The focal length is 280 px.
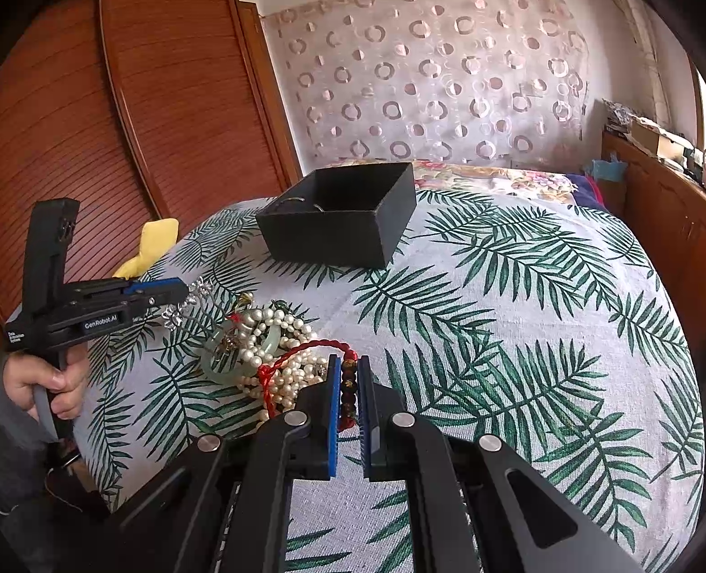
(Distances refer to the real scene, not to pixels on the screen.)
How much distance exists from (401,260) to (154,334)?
266 millimetres

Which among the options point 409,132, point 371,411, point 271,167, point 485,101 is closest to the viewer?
point 371,411

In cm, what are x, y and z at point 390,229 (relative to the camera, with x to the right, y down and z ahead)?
(3.2, -4.9, 23.7)

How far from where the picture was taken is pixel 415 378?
0.510ft

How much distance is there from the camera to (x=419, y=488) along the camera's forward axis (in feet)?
0.17

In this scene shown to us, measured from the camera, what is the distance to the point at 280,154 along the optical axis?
1342mm

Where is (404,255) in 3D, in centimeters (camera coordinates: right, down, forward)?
(4.7, -2.8, 25.1)

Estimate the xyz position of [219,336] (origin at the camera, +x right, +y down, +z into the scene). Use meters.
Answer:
(-0.113, 0.042, 0.214)

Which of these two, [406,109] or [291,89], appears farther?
[291,89]

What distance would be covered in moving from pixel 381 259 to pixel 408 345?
0.08 m

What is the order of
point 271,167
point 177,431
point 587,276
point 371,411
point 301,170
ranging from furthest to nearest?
1. point 301,170
2. point 271,167
3. point 587,276
4. point 177,431
5. point 371,411

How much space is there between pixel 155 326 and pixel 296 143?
235.2 centimetres

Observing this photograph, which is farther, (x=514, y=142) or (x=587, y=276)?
(x=514, y=142)

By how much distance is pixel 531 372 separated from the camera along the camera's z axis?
13.7 cm

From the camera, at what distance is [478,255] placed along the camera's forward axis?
230 millimetres

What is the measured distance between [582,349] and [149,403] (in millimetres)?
330

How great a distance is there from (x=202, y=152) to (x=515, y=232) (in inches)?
44.07

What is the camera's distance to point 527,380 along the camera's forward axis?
0.13 m

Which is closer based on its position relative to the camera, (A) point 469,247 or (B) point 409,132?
(A) point 469,247

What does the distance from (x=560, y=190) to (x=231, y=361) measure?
1.30 m

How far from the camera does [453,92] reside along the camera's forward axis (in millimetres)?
1494

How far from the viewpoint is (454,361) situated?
0.517ft

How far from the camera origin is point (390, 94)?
167.3 centimetres
